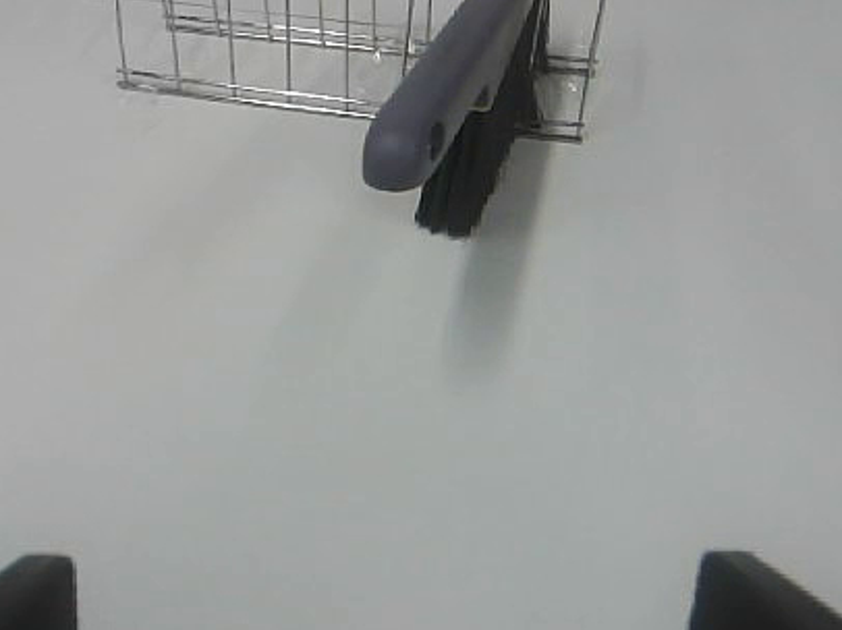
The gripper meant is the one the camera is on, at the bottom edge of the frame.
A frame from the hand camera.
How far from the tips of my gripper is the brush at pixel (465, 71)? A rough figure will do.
About 37 centimeters
